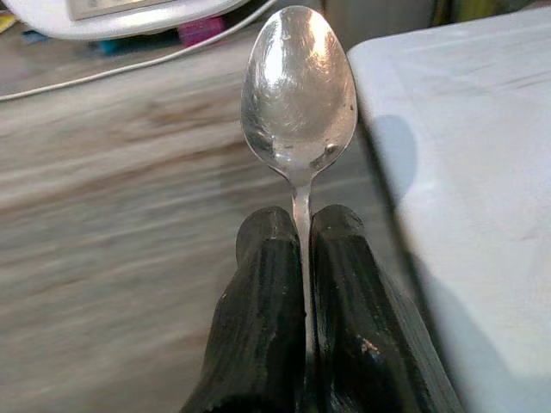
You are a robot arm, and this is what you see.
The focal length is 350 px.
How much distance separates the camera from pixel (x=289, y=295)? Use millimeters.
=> About 64 mm
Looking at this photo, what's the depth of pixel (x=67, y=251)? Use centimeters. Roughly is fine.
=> About 14 cm
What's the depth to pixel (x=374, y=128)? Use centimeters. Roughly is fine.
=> About 17 cm
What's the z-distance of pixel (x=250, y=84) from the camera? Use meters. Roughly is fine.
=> About 0.12 m
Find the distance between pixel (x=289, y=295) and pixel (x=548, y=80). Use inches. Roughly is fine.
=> About 7 in
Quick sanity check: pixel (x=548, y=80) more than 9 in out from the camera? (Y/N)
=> N
